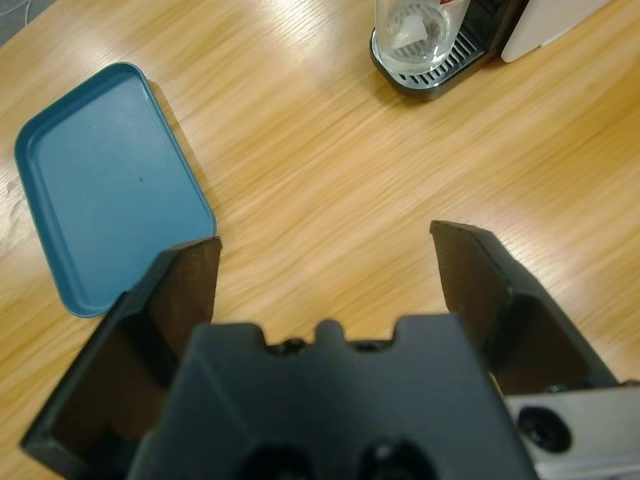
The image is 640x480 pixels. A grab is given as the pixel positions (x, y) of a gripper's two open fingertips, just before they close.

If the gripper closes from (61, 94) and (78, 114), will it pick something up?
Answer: Yes

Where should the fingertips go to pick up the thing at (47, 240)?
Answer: [[22, 199], [46, 184]]

